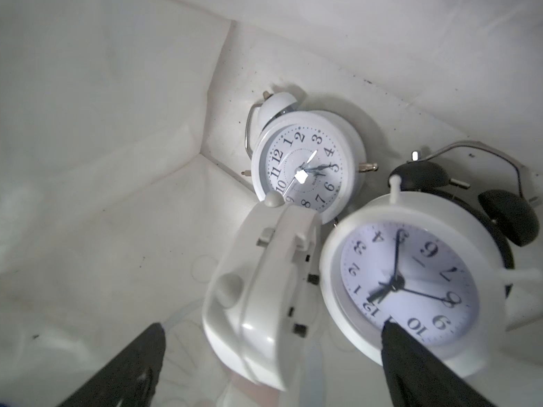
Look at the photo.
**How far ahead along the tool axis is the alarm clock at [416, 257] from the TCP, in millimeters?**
approximately 36 mm

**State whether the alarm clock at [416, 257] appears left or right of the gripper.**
right

